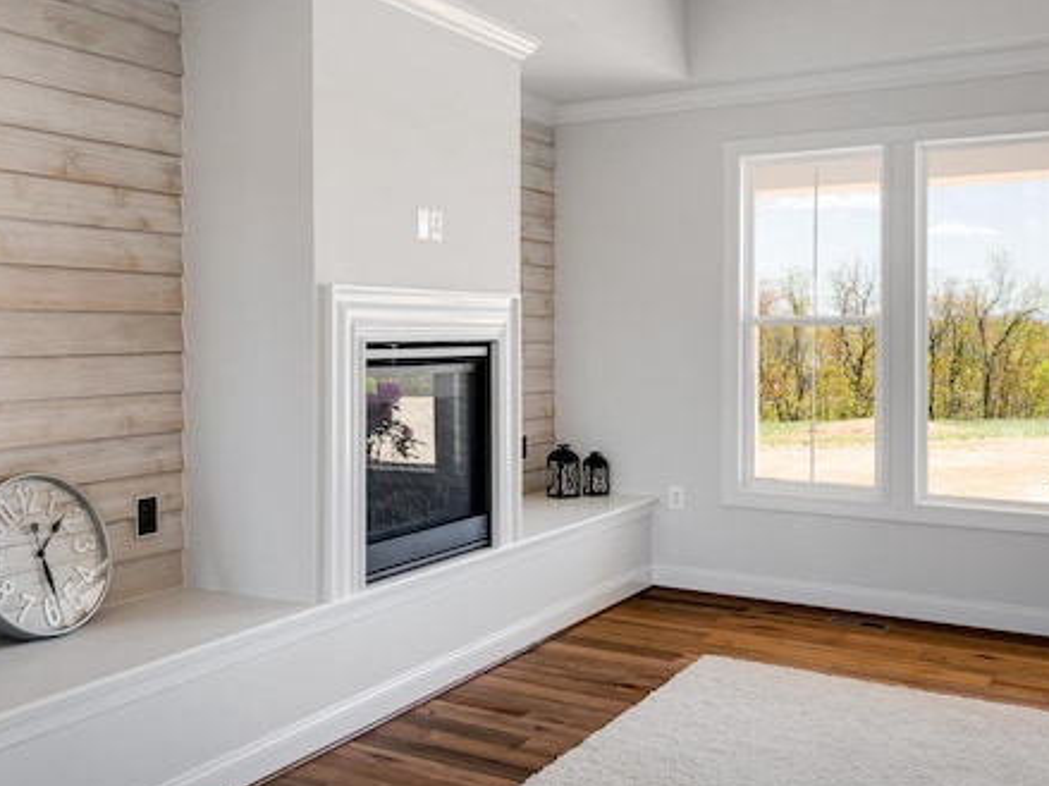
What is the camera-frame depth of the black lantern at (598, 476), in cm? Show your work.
Edge pixels: (596, 450), (597, 496)
Real size across the line of sight ≈ 22.5 cm
Apparent size = √((597 − 596)² + (496 − 450)²) = 46 px
Focal length ≈ 1160 px
Depth = focal length × real size ÷ apparent size = 1160 × 22.5 ÷ 46 = 567.4 cm
